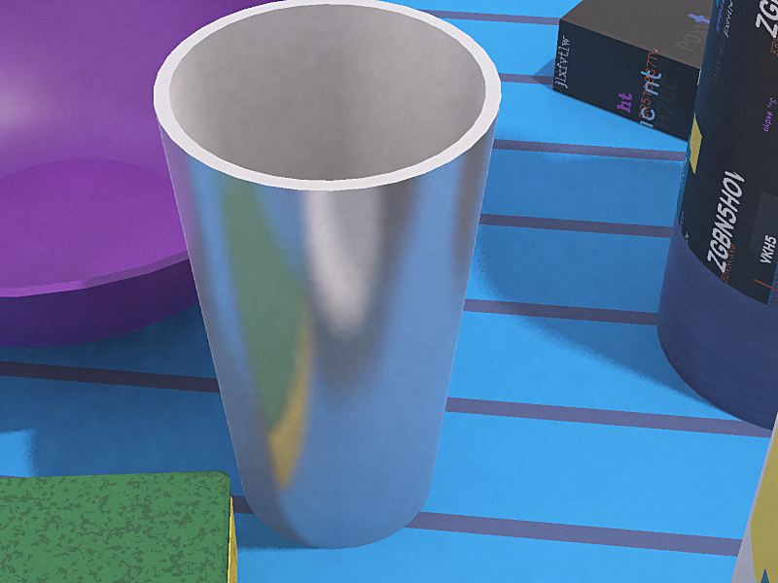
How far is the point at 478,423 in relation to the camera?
1.205 ft

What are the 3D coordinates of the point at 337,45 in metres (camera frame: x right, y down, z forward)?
(-0.011, -0.053, 0.307)

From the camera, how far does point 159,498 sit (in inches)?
12.12

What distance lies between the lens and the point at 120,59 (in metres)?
0.455

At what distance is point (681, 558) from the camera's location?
33.5cm

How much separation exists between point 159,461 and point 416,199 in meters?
0.129

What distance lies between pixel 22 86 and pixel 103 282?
15.0cm

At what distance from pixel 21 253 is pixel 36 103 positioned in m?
0.064

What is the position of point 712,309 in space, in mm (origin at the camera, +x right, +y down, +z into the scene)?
(81, 5, 357)

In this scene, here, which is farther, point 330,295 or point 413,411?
point 413,411

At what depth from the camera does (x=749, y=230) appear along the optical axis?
1.098 feet

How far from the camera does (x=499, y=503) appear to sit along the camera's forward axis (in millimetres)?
347

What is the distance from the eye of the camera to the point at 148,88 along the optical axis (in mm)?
453

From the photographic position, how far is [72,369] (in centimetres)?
38.1

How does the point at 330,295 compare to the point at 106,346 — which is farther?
the point at 106,346

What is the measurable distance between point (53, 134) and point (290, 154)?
0.512ft

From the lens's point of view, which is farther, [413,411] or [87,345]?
[87,345]
